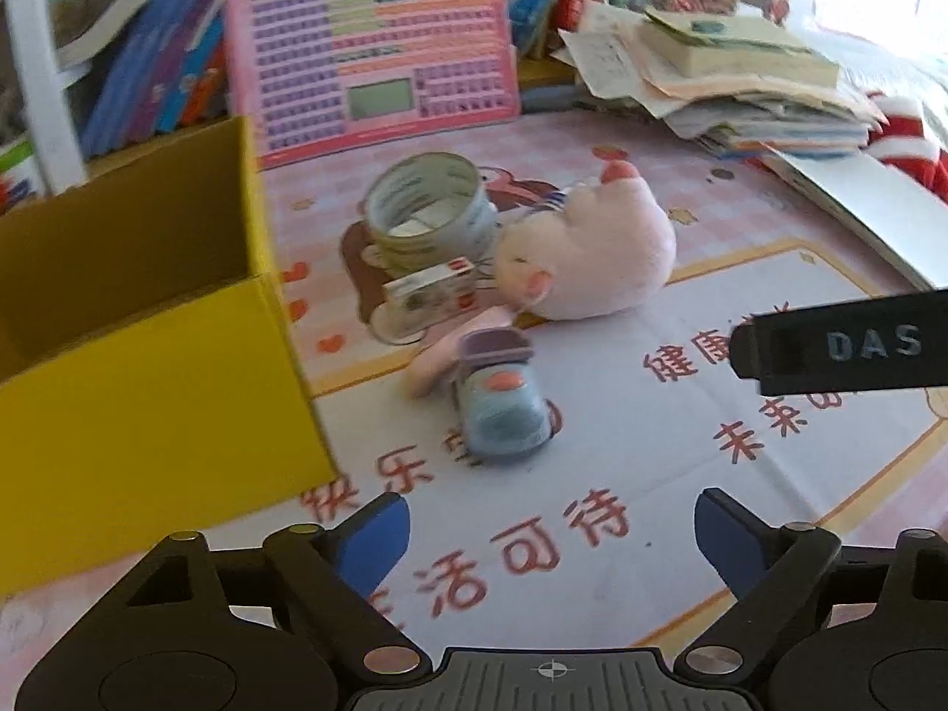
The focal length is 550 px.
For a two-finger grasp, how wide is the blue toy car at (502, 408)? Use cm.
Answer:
about 3.9 cm
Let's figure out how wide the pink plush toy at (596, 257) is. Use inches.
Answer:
about 2.7 in
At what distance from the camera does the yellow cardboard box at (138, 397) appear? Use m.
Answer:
about 0.158 m
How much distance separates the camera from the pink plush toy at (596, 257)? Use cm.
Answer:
about 30.2 cm
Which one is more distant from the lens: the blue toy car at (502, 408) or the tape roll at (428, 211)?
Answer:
the tape roll
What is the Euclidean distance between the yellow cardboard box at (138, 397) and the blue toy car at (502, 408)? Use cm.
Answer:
about 15.3 cm
